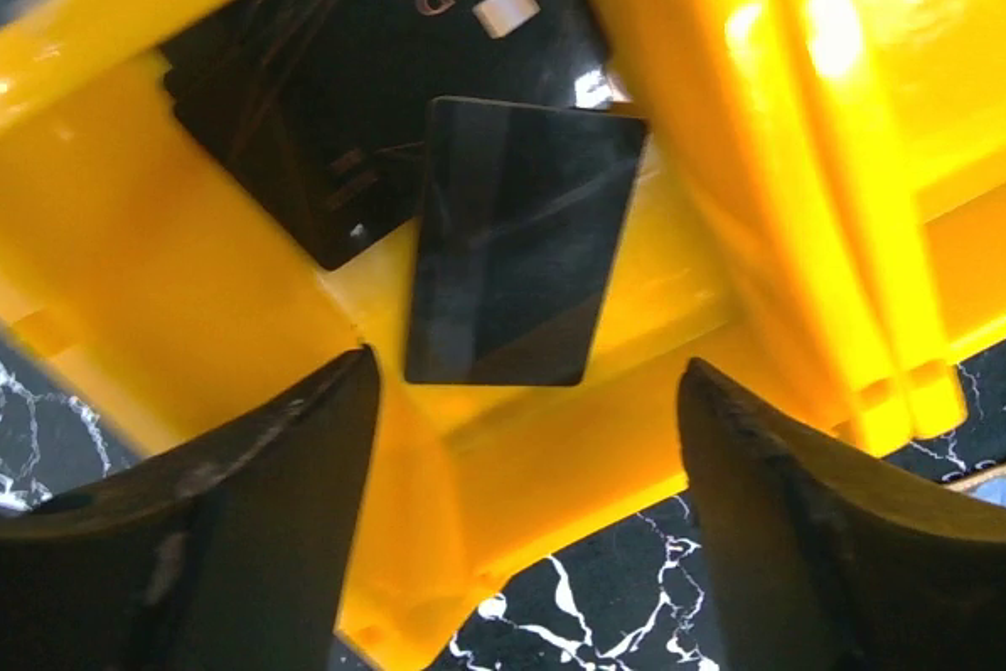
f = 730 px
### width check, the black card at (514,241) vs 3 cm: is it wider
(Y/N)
Y.

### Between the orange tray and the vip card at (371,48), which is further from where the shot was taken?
My answer is the vip card.

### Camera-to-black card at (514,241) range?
I'd say 19 cm.

